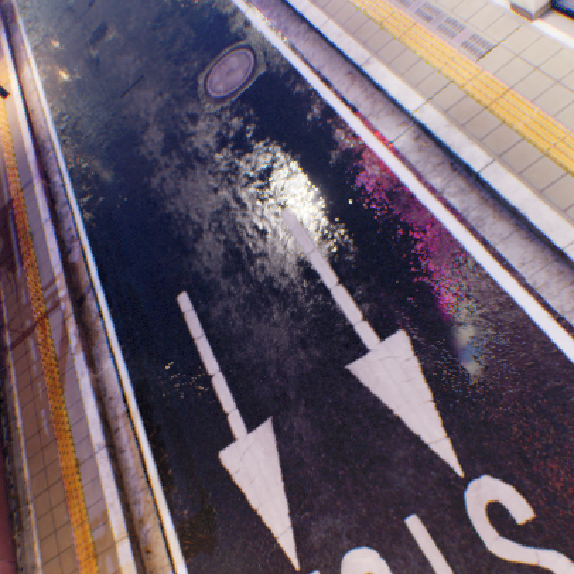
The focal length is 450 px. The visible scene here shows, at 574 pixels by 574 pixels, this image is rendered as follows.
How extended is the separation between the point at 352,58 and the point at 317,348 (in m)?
4.55

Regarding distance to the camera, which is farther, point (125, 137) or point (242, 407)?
point (125, 137)

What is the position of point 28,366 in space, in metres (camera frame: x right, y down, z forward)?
(-4.76, 1.50, 8.06)

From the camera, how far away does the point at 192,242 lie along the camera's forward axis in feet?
25.3

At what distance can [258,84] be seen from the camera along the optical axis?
864cm

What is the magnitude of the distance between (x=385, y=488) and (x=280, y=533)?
1.37 meters

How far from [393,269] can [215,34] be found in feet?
22.8

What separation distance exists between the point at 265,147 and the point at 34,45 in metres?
10.9

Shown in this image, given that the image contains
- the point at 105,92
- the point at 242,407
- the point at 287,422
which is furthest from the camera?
the point at 105,92

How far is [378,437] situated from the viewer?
4.97 m

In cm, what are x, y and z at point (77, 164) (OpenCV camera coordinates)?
(-475, -268, 1054)

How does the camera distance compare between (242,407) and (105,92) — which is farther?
(105,92)

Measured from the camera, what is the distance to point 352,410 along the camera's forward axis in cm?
524

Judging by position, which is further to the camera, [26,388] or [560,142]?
[26,388]

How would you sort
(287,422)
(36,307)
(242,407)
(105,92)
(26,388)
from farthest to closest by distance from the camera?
(105,92) → (36,307) → (26,388) → (242,407) → (287,422)

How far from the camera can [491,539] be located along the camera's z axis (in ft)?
13.4

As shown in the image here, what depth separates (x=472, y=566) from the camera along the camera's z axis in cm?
405

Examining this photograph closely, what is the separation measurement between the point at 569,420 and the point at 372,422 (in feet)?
6.27

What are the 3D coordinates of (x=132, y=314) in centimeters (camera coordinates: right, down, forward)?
(-266, 51, 768)

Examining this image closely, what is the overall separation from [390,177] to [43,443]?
6.80 meters

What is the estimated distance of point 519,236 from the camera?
17.3ft

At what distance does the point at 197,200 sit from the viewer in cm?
812

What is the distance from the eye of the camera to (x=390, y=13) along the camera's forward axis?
747 cm
